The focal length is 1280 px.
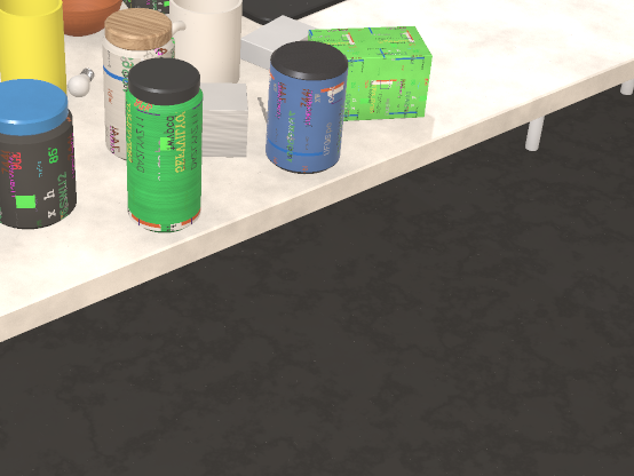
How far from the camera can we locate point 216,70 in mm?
1350

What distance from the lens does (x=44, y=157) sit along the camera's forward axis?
43.29 inches

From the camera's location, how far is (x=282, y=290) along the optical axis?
2319mm

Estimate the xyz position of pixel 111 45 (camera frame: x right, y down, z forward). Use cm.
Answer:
(-18.9, -17.7, 118.0)

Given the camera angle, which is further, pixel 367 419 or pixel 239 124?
pixel 367 419

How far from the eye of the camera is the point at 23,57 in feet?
4.15

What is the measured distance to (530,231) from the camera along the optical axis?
99.35 inches

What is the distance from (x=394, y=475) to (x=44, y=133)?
1.04 m

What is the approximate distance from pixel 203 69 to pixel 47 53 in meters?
0.17

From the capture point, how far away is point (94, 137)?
127.5 cm

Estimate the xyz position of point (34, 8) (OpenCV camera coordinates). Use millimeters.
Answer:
(-286, -232, 1301)

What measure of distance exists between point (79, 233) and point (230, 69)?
0.30 metres

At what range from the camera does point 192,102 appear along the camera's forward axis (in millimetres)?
1087

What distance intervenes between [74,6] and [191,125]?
0.46m

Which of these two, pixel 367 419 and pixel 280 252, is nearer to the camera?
pixel 367 419

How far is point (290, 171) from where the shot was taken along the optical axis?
4.079ft

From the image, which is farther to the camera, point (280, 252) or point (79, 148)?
point (280, 252)
